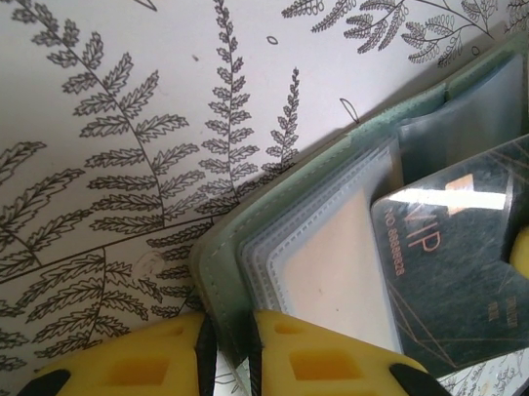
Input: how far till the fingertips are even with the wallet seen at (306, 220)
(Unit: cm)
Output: about 1.1 centimetres
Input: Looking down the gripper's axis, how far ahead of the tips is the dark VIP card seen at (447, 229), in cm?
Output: about 2.6 centimetres
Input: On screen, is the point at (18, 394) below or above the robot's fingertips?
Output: below
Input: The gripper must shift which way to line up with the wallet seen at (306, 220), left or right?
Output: right
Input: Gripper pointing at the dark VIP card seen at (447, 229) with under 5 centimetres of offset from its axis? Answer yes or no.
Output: no
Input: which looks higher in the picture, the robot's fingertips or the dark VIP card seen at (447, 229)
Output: the dark VIP card seen at (447, 229)
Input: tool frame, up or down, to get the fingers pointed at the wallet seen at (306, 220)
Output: up
